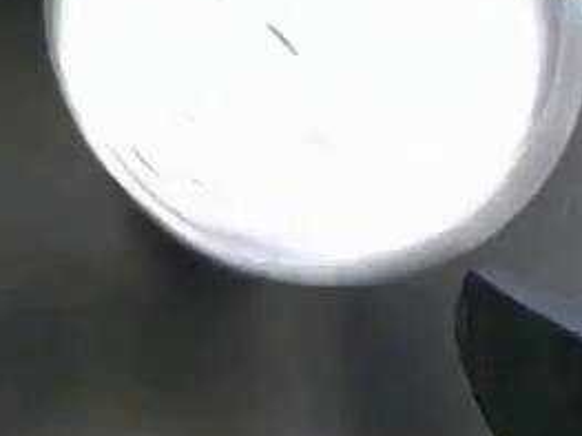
Q: From the viewpoint of this shot, is pixel <536, 306> under 20 centimetres away? True or false?
A: true
Q: What's the camera depth reading for pixel <326, 12>?
A: 12.8 centimetres
Q: Find the depth of pixel <32, 113>.
A: 14.5 centimetres
